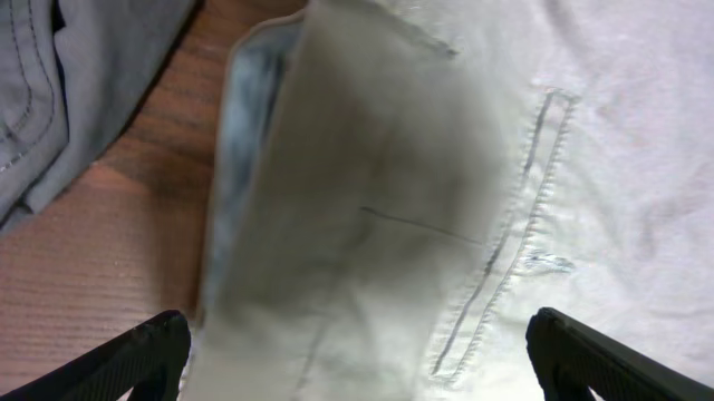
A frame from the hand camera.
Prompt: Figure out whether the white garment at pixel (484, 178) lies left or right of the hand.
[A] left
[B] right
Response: B

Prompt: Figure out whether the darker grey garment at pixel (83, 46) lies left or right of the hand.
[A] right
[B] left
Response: B

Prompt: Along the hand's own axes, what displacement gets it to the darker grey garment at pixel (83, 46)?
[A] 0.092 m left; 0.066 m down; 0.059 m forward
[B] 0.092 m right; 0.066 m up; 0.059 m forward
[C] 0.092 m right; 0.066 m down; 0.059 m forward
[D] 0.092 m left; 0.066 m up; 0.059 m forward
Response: D

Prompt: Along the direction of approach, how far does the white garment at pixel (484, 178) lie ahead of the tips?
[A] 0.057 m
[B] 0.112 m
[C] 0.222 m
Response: B

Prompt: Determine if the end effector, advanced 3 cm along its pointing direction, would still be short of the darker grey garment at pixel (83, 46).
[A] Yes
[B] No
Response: A

